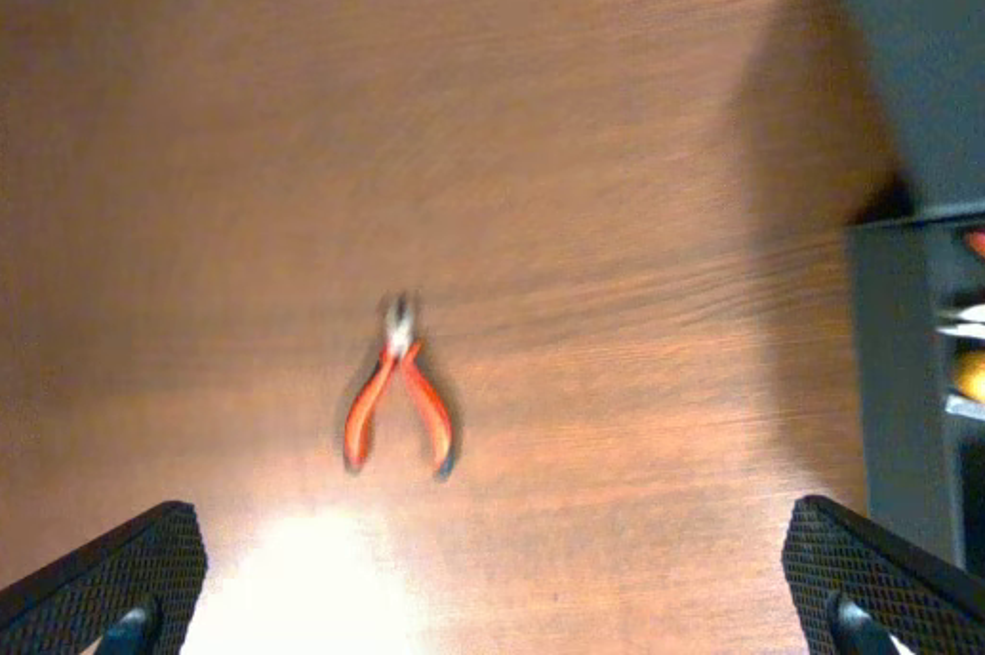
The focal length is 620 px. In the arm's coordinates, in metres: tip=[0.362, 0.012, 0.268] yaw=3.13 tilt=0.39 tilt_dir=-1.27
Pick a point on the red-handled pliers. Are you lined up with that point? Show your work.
Red-handled pliers: at (402, 347)
Going straight down, the gripper lands at: (556, 330)
Error right in the picture ~ -0.091 m
Error up in the picture ~ -0.011 m
Picture right, in the arm's axes = (cos(yaw), sin(yaw)) = (cos(3.13), sin(3.13)) = (-1.000, 0.012)
Picture up, in the arm's axes = (-sin(yaw), cos(yaw)) = (-0.012, -1.000)
Move = error right * picture right + error up * picture up = -0.091 * (-1.000, 0.012) + (-0.011) * (-0.012, -1.000) = (0.091, 0.010) m
Goal = tip + move = (0.362, 0.012) + (0.091, 0.010) = (0.453, 0.022) m
Length of the move = sqrt(0.091**2 + 0.010**2) = 0.092 m
Lined up (within 0.02 m)? 0.092 >= 0.02, so no
